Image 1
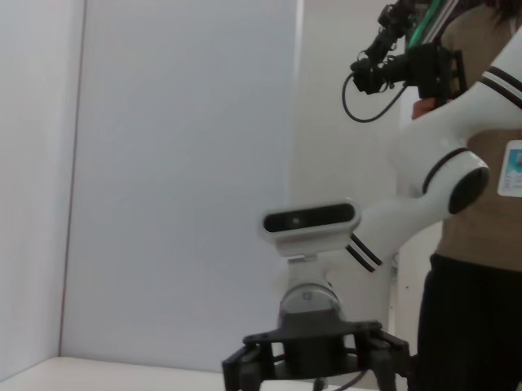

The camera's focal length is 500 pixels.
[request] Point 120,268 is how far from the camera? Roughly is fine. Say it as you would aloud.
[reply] ninety-one centimetres
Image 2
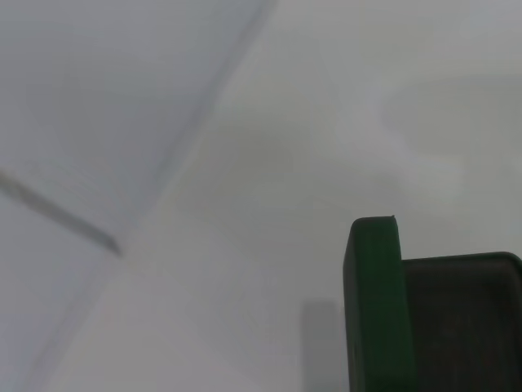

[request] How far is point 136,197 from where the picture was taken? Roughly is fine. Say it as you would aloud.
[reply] forty-two centimetres
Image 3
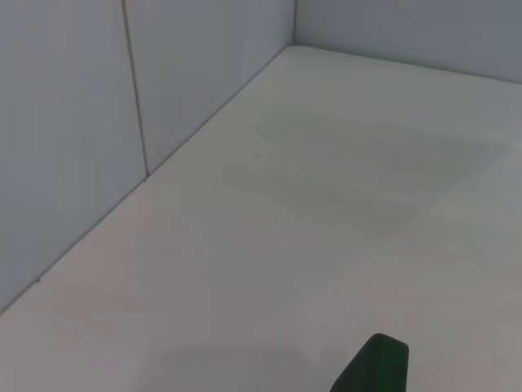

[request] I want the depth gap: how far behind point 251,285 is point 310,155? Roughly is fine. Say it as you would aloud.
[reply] fourteen centimetres
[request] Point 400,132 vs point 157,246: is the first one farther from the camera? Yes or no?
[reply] yes
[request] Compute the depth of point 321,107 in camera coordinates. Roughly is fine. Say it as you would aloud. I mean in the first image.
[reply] one hundred ninety-two centimetres
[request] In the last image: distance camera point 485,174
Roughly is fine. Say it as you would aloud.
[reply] forty-seven centimetres
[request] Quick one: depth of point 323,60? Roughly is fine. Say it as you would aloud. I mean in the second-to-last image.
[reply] forty-one centimetres
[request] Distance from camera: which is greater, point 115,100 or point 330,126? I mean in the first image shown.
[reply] point 330,126
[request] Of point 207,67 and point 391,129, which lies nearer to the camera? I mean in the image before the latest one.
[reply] point 391,129
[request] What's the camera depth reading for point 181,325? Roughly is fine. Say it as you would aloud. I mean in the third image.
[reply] thirty-two centimetres
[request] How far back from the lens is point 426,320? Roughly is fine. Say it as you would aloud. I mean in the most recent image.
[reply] thirty-three centimetres
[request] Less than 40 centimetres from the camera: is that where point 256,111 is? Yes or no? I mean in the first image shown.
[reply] no
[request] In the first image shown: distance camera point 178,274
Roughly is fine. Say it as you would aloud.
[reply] eighty-nine centimetres
